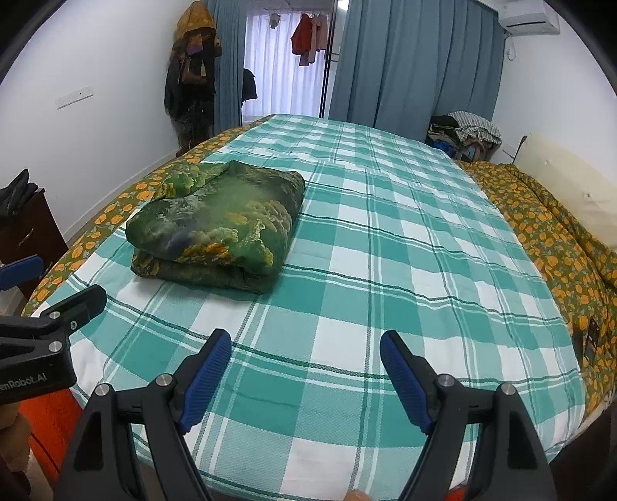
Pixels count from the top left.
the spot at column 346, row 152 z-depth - 90.0 cm
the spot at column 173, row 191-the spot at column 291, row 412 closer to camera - the spot at column 291, row 412
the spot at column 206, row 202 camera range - 36.2 cm
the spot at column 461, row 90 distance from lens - 150.3 cm
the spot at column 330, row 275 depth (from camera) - 40.4 cm
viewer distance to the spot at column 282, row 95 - 224.2 cm
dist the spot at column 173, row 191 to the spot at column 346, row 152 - 75.4 cm
